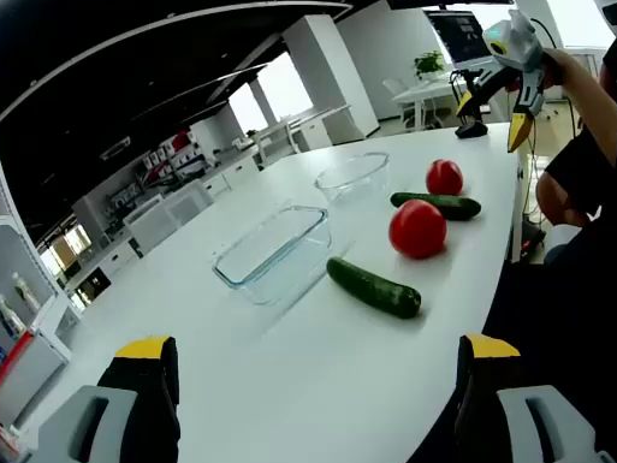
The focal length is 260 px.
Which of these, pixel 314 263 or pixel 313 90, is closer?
pixel 314 263

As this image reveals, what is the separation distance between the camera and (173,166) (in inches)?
232.52

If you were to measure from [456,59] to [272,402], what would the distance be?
99.6cm

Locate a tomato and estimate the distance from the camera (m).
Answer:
[417,229], 0.276 m

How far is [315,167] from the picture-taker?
90.5 centimetres

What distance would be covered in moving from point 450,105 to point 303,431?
291.7 cm

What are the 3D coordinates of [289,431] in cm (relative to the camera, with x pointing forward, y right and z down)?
(18.1, -1.9, 18.5)

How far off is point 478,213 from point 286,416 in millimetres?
339

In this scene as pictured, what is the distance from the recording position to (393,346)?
0.22m

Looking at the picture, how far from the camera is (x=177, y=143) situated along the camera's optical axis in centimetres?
572.7

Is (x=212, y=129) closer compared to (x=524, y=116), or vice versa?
(x=524, y=116)

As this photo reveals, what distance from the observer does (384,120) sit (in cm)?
458.1

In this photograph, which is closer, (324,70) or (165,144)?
(324,70)

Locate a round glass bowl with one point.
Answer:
(353, 174)

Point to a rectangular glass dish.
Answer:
(273,250)

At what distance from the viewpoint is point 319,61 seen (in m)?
3.46

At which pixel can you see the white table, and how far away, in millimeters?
(284,392), 223 millimeters

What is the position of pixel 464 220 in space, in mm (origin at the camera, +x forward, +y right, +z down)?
(316, 224, -13)

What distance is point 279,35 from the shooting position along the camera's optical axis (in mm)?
3799

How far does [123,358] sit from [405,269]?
299mm

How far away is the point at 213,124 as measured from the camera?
5.61 m
